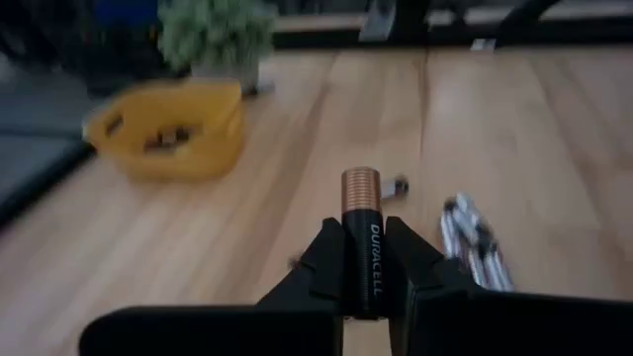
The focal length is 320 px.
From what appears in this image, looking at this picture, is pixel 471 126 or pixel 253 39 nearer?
pixel 471 126

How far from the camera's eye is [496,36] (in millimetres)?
476

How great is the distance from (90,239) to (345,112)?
11.91 inches

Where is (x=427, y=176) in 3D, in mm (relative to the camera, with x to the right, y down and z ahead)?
(103, -4, 301)

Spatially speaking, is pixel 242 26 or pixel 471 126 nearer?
pixel 471 126

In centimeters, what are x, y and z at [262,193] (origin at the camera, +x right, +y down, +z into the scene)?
(-5.4, 1.2, 31.1)

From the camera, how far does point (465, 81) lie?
42.5cm

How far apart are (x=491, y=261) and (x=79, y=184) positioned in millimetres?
413

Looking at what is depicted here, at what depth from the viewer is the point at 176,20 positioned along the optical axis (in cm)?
38.5

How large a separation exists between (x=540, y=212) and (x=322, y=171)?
19.0 cm

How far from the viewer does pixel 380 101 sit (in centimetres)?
41.4

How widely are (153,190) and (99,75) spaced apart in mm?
2826

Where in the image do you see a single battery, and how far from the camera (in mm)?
[361, 240], 92 mm

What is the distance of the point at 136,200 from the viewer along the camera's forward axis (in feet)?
1.062

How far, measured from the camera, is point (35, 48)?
3.053m

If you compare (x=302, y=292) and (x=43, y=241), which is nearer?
(x=302, y=292)

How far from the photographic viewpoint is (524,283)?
0.214 metres

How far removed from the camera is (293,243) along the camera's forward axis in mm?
262
